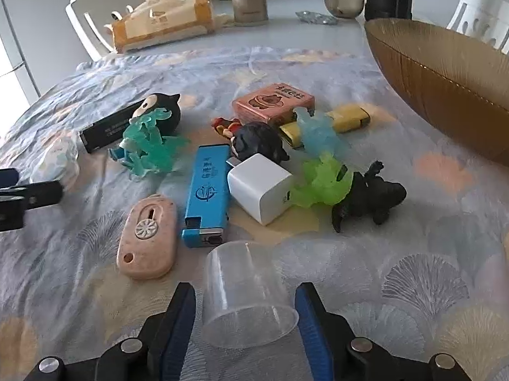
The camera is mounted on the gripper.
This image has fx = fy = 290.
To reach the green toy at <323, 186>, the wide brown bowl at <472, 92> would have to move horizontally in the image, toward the left.
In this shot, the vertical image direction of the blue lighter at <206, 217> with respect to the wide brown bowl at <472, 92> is down.
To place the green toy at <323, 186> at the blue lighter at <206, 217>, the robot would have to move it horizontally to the left in the image.
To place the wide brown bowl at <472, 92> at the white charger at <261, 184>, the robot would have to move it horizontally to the left in the image.
